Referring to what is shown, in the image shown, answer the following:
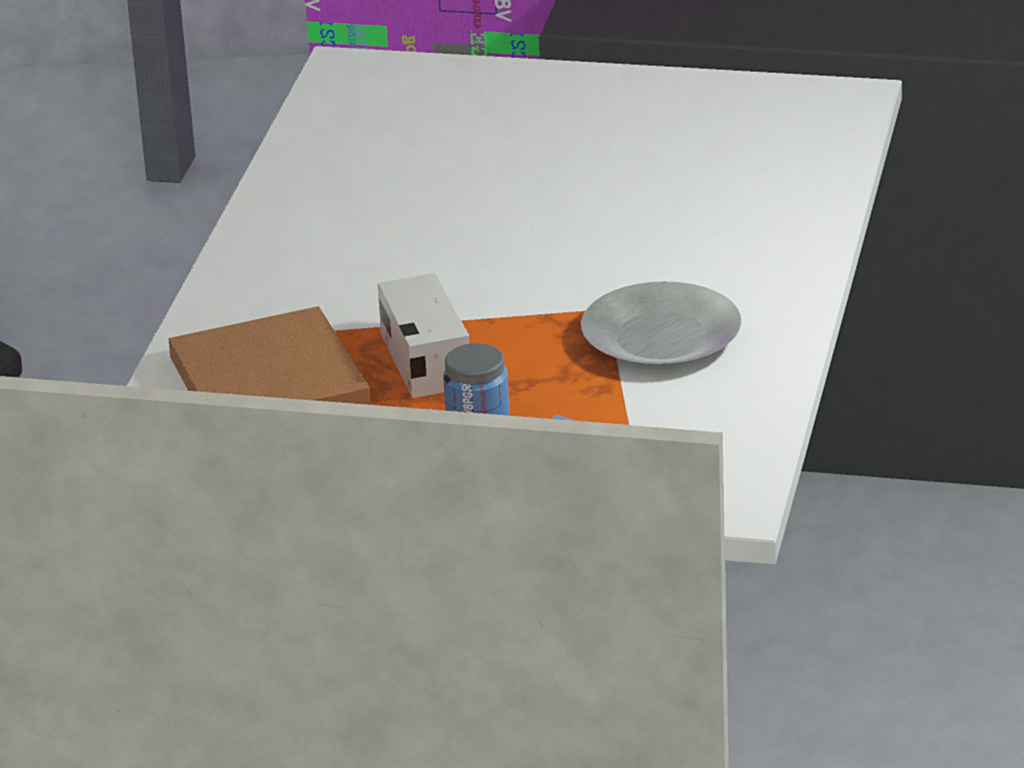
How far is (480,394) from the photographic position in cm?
395.6

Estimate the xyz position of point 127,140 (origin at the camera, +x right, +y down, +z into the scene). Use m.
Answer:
(-0.655, -0.414, 6.584)

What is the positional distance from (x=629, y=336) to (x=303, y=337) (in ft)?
1.153

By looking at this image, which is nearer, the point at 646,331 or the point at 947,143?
the point at 646,331

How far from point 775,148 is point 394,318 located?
25.09 inches

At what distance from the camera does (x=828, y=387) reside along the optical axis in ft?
18.152

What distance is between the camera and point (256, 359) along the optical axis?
4.125m

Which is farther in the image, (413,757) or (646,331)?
(646,331)

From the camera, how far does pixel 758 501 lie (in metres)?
3.900

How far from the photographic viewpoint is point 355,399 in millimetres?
4070

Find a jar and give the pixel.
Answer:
[476,380]

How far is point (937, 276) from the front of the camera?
539.9 centimetres

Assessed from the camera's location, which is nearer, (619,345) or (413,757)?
(413,757)

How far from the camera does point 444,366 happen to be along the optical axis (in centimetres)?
408.4

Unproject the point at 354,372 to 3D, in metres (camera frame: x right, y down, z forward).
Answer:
(-0.167, -0.012, 4.094)

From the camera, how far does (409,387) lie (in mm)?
4098

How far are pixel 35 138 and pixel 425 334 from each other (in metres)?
2.654

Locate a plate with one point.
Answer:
[661, 322]

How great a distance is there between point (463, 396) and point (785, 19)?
153.4cm
